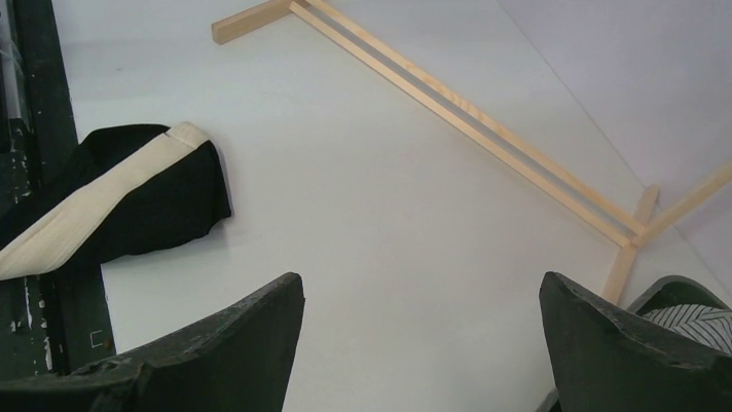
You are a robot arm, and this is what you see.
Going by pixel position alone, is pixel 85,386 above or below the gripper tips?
Below.
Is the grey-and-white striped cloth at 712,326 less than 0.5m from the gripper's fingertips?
Yes.
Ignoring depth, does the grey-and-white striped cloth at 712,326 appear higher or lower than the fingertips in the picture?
Lower.
